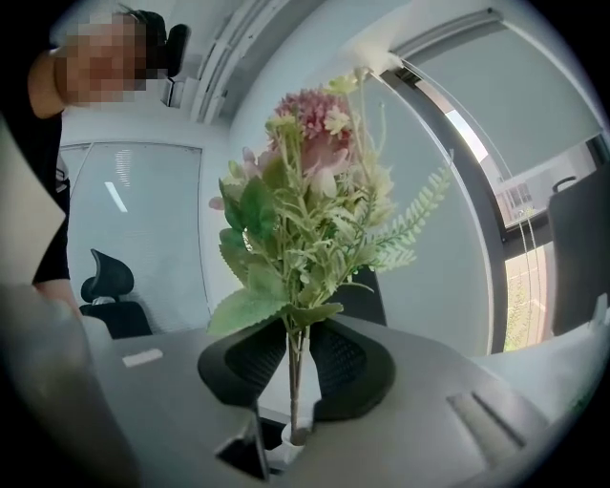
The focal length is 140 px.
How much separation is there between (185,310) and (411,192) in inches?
53.98

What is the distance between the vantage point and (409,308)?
0.367 m

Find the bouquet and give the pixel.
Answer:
(300, 220)

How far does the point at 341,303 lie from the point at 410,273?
230 mm

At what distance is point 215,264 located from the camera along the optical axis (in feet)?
3.203

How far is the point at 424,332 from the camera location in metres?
0.326

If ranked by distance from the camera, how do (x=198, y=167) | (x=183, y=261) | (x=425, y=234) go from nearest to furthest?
1. (x=425, y=234)
2. (x=183, y=261)
3. (x=198, y=167)

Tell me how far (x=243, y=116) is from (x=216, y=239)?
114.6 centimetres

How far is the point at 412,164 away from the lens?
1.111 feet

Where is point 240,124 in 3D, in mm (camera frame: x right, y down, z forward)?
(-617, -1135, 1056)

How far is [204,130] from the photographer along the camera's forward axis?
1128 millimetres

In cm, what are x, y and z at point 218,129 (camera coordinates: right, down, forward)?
(-100.0, -131.6, 123.0)

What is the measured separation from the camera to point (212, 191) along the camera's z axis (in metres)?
1.082

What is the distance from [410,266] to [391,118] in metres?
0.493

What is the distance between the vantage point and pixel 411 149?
0.331 metres

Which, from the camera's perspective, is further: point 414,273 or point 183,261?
point 183,261

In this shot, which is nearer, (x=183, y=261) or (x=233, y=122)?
(x=183, y=261)

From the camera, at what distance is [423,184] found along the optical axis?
1.074 feet
